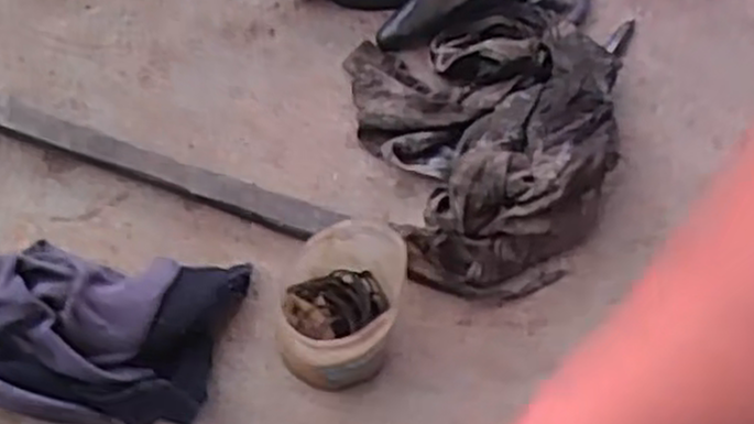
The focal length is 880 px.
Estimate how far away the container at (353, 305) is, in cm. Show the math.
Opposite edges: (345, 219), (345, 388)
Physical size: about 10.7 cm
Apparent size = 388 - 219 = 169 px
Depth = focal length * physical size / apparent size = 880 * 10.7 / 169 = 55.7 cm
